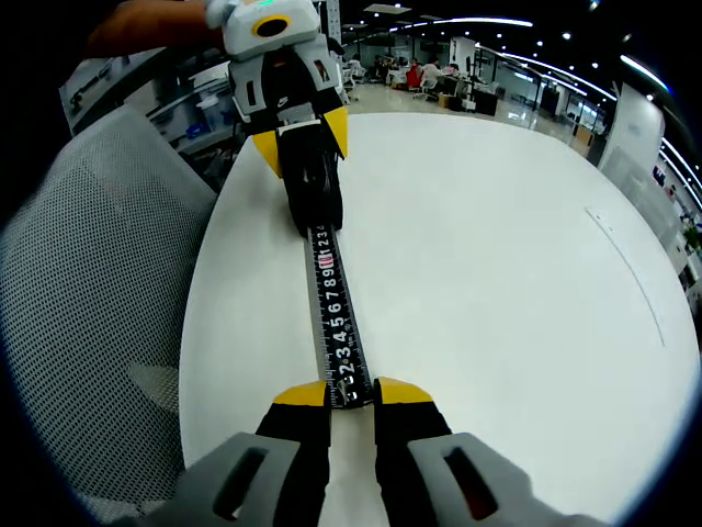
Which is nearer to the camera, would you say: point <489, 148> or point <495, 379>?

point <495, 379>

How far is point <486, 292> from where the picture was taken (m)? A rough figure will do. Number only.

0.16

Point <183, 268> is how far from the camera (m)? A rough figure will do. Number only.

0.21

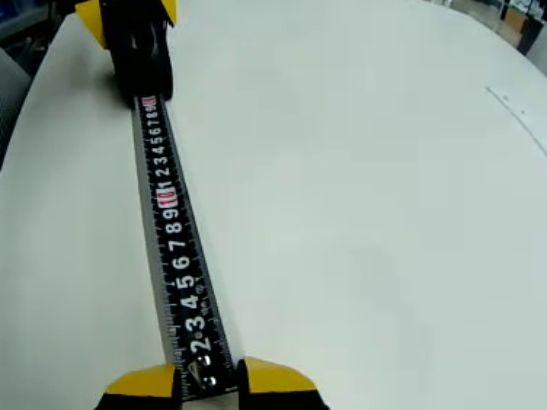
Which is nearer to the camera, would you say: point <415, 314> or point <320, 182>?

point <415, 314>

How far is point <335, 402> from where the picture was taken (m)? A rough figure will do. Number only.

0.12

Point <21, 324> is how far from the camera (m)? A rough figure will do. Number only.

0.11

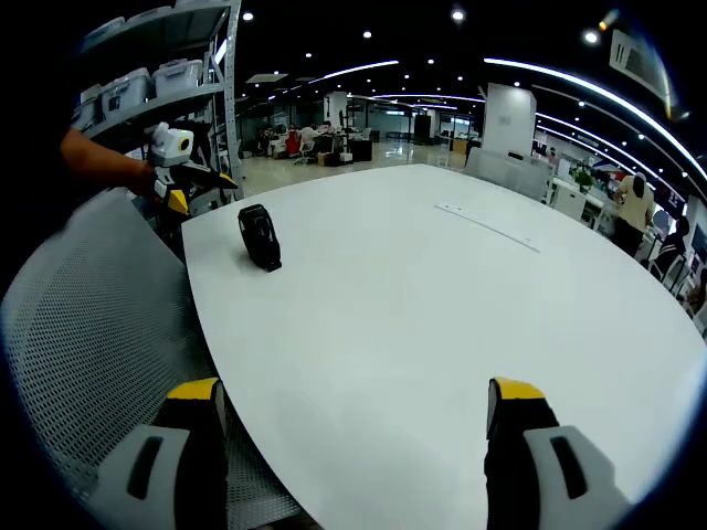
Which is nearer to the camera, would you say: point <414, 101> or point <255, 282>?

point <255, 282>

How far is point <326, 208> from where the picture was taken (m)? A rough figure will do. Number only.

0.55

Point <207, 252> is how far from the camera (m)? A rough figure will do. Number only.

0.39

